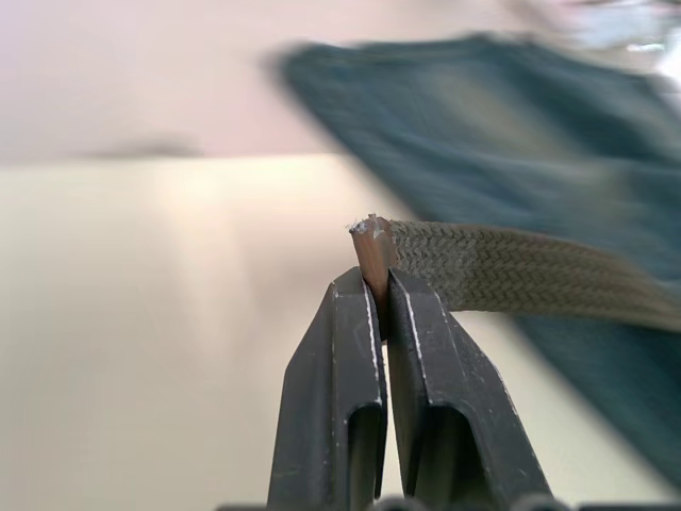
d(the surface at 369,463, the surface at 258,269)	102 mm.
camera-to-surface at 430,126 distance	264 mm.
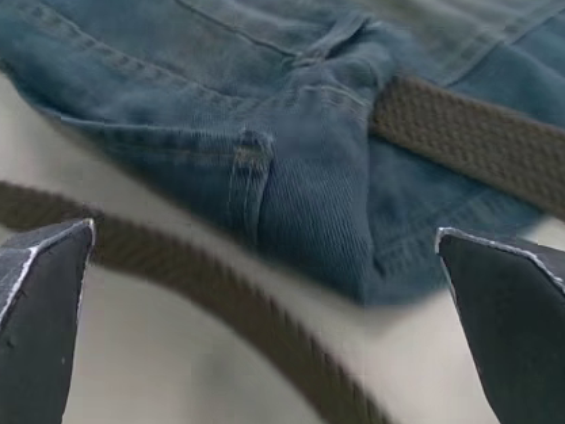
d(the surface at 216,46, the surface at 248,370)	132 mm.
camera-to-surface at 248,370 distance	150 mm.
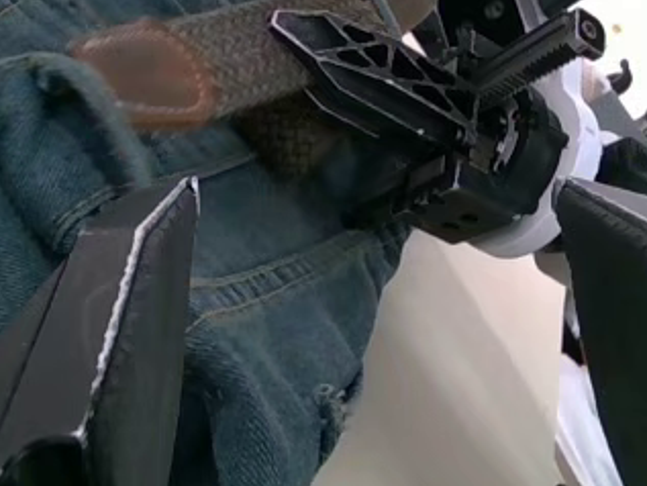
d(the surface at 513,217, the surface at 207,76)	116 mm.
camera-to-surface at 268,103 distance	267 mm.
